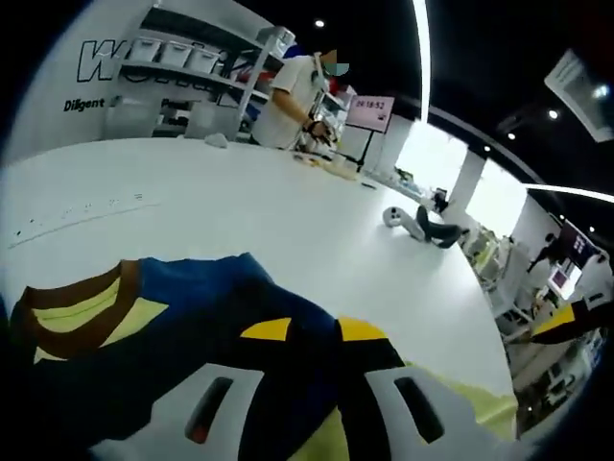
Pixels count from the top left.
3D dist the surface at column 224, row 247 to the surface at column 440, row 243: 23.1 inches.
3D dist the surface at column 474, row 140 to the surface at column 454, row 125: 28.6 inches.
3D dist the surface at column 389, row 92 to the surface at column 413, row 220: 206.7 inches.
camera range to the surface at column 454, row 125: 157.1 inches.
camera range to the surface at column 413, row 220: 19.5 inches.
